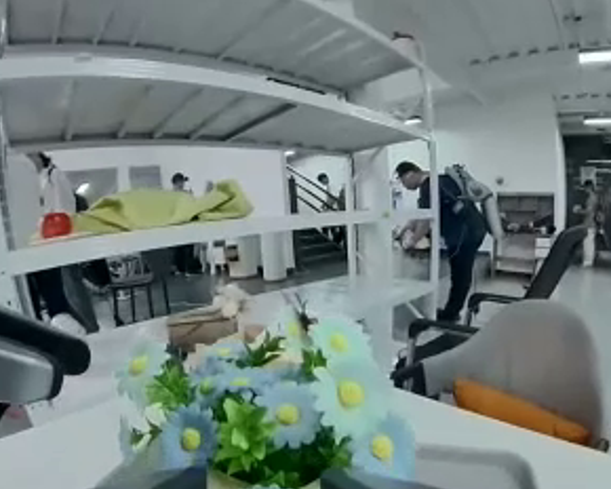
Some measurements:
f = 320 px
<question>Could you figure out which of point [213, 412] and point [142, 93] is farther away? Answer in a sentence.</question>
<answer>Point [142, 93] is farther.</answer>
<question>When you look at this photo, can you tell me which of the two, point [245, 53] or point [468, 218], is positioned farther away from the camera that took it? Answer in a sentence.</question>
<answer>It would be point [468, 218].</answer>
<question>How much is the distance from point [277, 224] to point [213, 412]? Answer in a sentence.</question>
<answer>It comes to 35.3in.</answer>
